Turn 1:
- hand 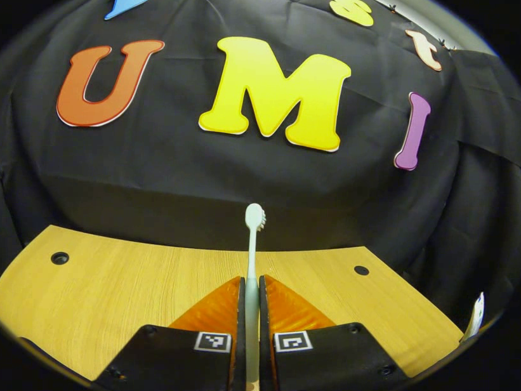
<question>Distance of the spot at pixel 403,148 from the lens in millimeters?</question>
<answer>About 505 mm</answer>
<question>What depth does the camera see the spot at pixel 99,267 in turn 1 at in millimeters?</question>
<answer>About 306 mm</answer>
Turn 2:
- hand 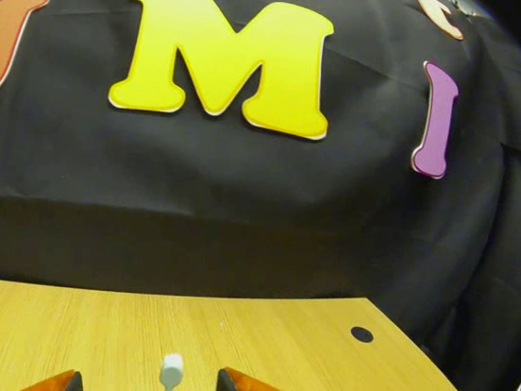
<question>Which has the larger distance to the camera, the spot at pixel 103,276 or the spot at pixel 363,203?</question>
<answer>The spot at pixel 363,203</answer>
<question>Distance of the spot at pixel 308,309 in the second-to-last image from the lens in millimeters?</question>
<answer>About 95 mm</answer>
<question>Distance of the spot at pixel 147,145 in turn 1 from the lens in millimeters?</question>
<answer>About 378 mm</answer>
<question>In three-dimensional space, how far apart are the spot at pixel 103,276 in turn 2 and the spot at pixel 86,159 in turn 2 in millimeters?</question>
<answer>About 209 mm</answer>
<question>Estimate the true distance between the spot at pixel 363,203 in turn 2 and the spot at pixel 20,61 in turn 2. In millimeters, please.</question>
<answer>About 633 mm</answer>
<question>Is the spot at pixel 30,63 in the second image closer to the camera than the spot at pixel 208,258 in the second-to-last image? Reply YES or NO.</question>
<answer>YES</answer>
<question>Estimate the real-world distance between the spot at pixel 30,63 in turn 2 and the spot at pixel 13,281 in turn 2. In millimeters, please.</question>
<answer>About 404 mm</answer>
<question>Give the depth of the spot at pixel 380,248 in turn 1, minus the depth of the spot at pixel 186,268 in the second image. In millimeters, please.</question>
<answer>192 mm</answer>
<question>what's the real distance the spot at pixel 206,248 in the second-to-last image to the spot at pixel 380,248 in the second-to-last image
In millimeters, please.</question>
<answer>About 620 mm</answer>
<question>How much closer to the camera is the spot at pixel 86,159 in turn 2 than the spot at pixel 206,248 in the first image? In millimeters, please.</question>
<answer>125 mm</answer>
